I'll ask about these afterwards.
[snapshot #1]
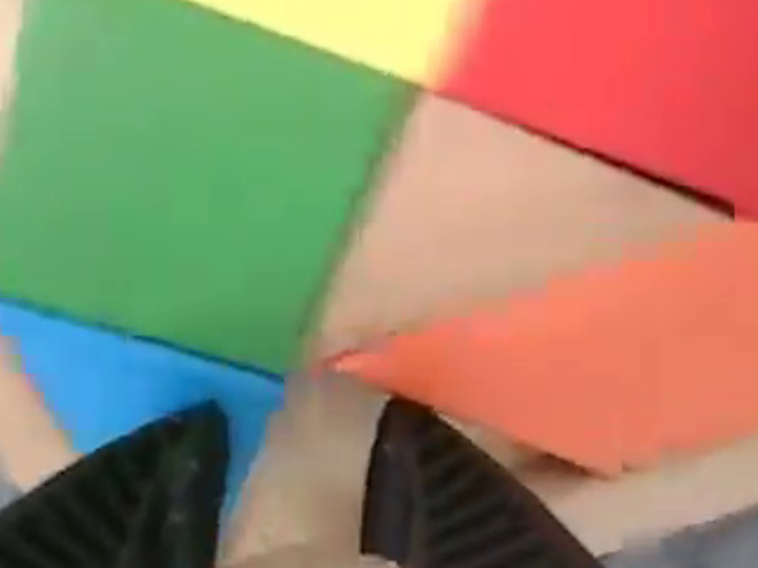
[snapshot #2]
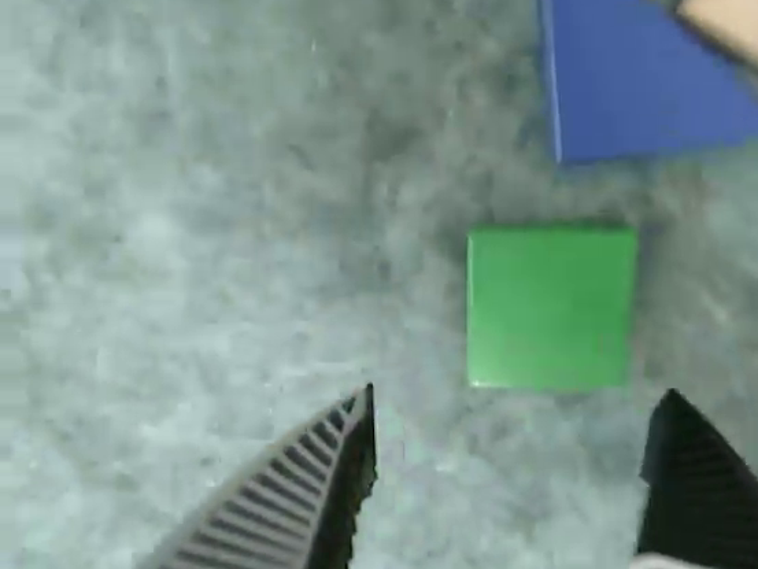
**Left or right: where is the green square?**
Right

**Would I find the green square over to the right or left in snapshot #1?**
Left

